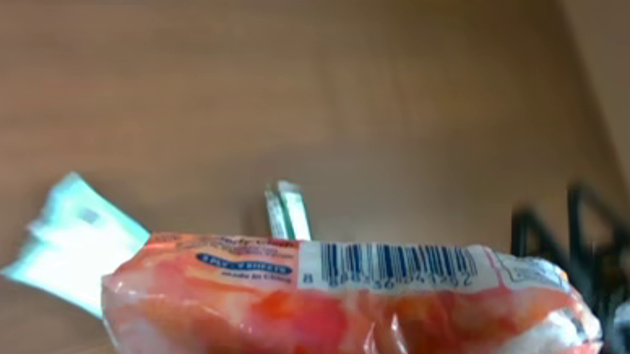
> Taking depth into account, what's the distance between the spot at <562, 67> and the spot at <57, 220>?
76.6 centimeters.
> Am I right that the spot at <130, 36> is closer to the camera than the spot at <328, 255>, or not? Return a boolean.
False
> How much farther off is the spot at <562, 67> than the spot at <530, 309>?
77.5 centimeters.
> Which object, the spot at <57, 220> or the spot at <457, 283>, has more distance to the camera?
The spot at <57, 220>.
> Between the spot at <130, 36> and the spot at <145, 262>, how far is it?
44.3 centimeters.
> Is the spot at <145, 262> nearer than 10 centimeters to the camera or not? Return a boolean.
True
> The spot at <457, 283> from the spot at <530, 309>, distance?
1.0 centimeters.
